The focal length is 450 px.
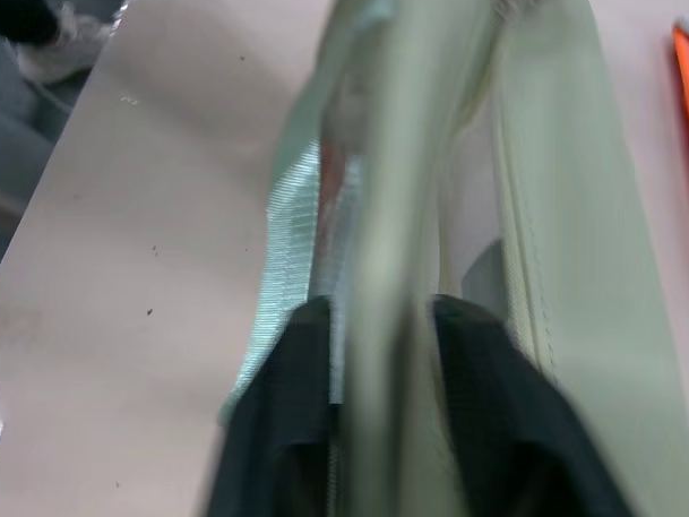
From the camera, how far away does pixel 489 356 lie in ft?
0.231

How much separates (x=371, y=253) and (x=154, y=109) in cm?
23.1

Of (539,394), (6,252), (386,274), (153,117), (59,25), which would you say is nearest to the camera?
(539,394)

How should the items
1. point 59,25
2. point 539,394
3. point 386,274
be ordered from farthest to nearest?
point 59,25 > point 386,274 > point 539,394

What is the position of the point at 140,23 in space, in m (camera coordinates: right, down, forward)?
(-0.131, -0.152, 0.285)

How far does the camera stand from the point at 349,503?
0.073 m

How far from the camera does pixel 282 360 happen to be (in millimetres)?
70

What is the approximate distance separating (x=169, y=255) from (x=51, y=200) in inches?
2.58

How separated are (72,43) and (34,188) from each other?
982mm

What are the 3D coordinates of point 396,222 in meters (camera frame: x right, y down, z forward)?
(0.010, -0.007, 0.090)

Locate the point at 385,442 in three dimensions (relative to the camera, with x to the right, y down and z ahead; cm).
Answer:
(0.7, 3.1, 7.6)

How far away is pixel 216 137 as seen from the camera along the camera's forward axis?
0.885 ft

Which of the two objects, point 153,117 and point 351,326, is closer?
point 351,326

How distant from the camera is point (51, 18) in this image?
95.4 centimetres

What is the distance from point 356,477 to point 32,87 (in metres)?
1.205

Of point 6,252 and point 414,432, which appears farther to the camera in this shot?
point 6,252

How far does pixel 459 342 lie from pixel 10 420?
0.206 meters

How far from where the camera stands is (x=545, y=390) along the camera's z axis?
2.61 inches

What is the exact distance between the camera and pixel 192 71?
283 mm

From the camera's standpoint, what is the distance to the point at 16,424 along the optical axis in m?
0.188

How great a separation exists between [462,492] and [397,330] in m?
0.029

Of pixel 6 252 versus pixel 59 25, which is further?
pixel 59 25

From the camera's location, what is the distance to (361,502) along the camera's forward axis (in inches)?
2.86
